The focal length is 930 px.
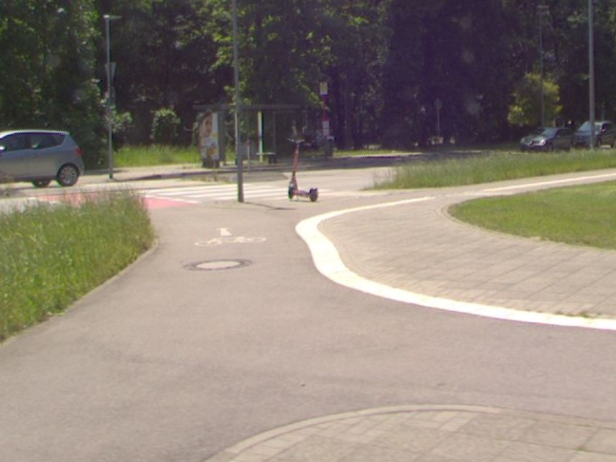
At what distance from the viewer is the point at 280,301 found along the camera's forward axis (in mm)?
7836

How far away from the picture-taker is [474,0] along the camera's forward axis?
57.0 m

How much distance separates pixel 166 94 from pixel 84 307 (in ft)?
162

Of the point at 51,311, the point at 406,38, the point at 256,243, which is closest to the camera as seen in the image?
the point at 51,311

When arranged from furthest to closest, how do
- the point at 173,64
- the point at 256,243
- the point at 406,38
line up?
the point at 173,64
the point at 406,38
the point at 256,243

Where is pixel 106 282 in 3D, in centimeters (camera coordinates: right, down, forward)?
(-191, 46, 927)

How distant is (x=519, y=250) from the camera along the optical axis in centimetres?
982

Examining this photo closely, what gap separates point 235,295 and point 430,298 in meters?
1.75

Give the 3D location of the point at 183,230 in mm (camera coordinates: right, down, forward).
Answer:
(-1781, -23, 13836)

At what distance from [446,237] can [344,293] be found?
3.49 meters

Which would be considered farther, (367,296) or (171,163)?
(171,163)

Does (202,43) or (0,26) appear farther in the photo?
(202,43)

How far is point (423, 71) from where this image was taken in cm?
5917

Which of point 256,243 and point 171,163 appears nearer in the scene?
point 256,243

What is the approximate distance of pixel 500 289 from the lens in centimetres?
774

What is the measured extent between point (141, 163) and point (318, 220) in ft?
84.7

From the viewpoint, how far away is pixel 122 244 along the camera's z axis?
1044 centimetres

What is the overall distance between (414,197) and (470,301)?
11182 millimetres

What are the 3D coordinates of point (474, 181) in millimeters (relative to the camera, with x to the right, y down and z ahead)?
(4093, -1160, 22587)

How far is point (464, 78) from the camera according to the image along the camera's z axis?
215 feet

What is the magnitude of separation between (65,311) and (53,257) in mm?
726

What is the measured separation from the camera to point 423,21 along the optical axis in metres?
58.1

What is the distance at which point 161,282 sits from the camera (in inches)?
360
